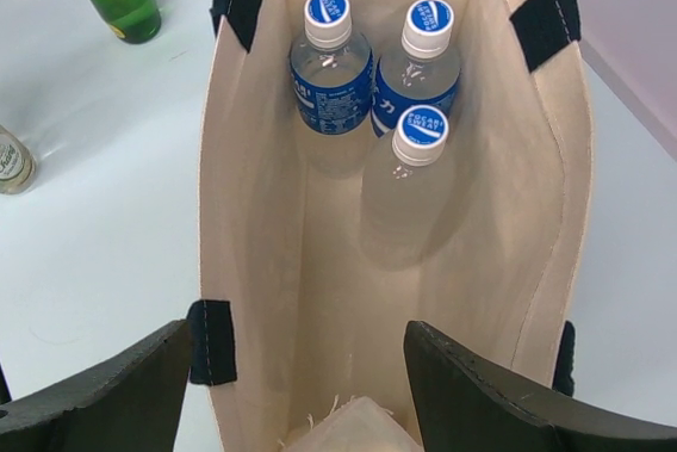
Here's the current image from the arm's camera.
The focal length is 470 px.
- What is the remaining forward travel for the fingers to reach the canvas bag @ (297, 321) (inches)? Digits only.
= 6.6
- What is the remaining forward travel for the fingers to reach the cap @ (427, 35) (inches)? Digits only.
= 8.5
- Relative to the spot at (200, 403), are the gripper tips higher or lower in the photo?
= higher
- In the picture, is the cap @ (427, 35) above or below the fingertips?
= above
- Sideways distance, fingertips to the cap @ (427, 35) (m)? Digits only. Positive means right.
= 0.080
